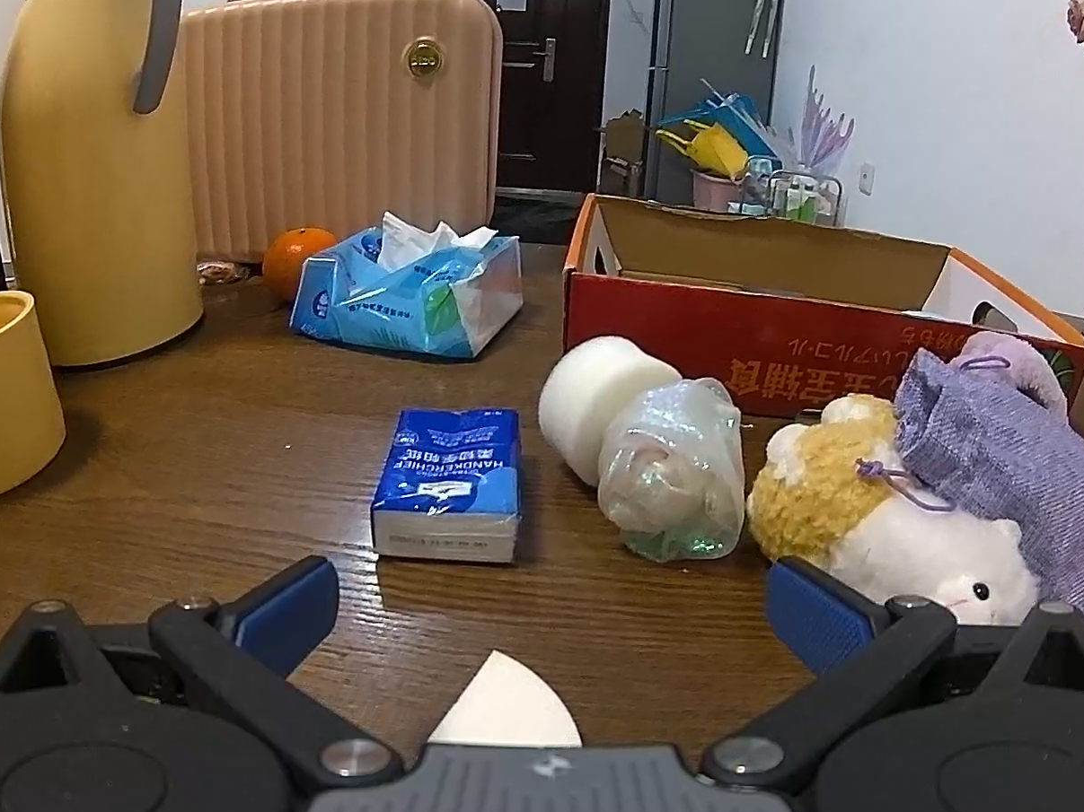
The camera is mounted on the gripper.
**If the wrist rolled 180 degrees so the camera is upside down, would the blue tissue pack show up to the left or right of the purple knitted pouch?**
Right

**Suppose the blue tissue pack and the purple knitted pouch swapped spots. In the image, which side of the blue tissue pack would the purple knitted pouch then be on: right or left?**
Left

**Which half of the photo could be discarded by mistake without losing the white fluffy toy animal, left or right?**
Left

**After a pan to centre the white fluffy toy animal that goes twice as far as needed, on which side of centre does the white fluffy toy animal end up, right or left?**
Left

